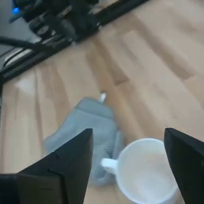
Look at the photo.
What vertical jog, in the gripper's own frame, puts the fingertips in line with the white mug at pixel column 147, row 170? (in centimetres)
12.4 cm down

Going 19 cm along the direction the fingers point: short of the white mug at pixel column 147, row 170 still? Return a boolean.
False

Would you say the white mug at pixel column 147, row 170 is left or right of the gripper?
Right

